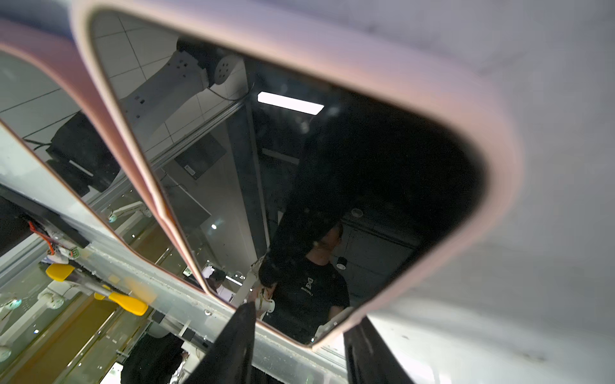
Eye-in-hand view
How far back from the lens is the surface at (439, 327) in cm? Number only.
7.6

Roughly how far is the surface at (439, 327) from the surface at (514, 216) in the actual scene in cm? Number only.
5.5

What's the range from the camera to the surface at (479, 324) in cm? Number only.
6.6

The surface at (527, 345) further away than the surface at (436, 360)? Return a boolean.
false

distance from camera to the surface at (269, 282) in cm? Number only.
9.5

